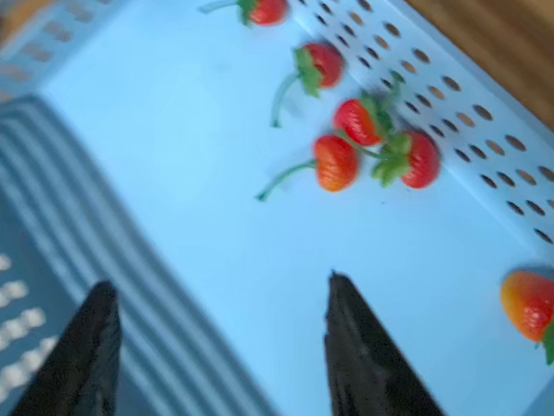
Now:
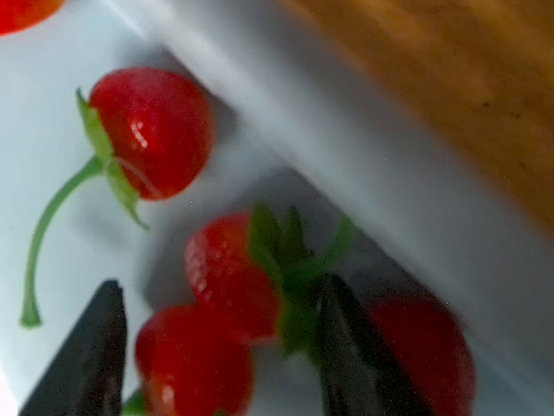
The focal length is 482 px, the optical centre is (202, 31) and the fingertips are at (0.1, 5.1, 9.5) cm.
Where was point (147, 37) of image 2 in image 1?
[316, 35]
